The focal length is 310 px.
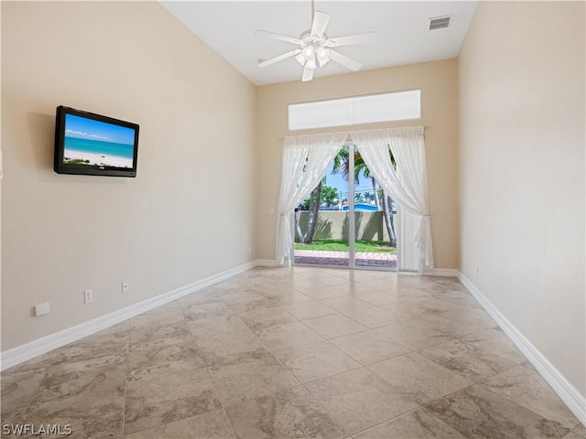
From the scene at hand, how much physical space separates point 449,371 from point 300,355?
1090 millimetres

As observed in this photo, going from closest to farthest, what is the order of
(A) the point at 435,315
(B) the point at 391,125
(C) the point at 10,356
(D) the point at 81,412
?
(D) the point at 81,412, (C) the point at 10,356, (A) the point at 435,315, (B) the point at 391,125

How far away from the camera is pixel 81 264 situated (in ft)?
9.43

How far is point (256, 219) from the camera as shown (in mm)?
6375

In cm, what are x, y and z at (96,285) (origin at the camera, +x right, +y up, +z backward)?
(-192, -65, -303)

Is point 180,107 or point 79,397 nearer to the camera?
point 79,397

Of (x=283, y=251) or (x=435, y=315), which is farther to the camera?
(x=283, y=251)

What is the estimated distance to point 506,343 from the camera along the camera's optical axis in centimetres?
268

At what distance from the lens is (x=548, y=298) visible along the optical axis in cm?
212

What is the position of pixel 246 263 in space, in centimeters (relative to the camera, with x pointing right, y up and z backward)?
(-89, -86, -597)

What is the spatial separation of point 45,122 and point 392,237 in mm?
5161

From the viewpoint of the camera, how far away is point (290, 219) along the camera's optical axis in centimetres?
630

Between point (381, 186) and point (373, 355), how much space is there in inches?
143

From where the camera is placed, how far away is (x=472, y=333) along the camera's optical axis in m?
2.90

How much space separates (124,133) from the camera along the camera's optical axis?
3170 millimetres

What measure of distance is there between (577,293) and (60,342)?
382 cm

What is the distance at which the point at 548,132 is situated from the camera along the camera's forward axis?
210 cm

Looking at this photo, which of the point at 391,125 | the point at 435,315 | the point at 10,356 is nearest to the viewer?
the point at 10,356

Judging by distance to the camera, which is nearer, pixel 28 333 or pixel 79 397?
pixel 79 397

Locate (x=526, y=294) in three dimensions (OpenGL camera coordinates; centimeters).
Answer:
(187, -61, -249)

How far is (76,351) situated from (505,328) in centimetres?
382

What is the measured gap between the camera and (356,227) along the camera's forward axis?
5973 mm

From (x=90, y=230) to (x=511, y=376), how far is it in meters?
3.68
